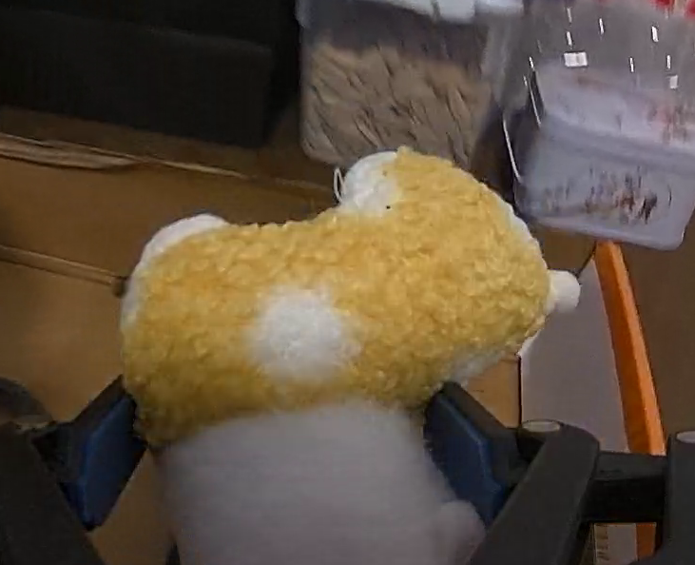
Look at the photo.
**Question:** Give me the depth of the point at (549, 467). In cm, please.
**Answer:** 8.7 centimetres.

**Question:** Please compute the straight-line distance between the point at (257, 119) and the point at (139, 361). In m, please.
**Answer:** 0.283 metres.

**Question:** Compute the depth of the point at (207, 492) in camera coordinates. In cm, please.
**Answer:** 11.1 centimetres.

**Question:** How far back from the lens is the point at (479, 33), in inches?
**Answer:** 12.1 inches.

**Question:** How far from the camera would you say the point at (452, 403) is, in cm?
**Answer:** 12.3 centimetres.

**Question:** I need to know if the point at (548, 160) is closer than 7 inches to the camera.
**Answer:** No.

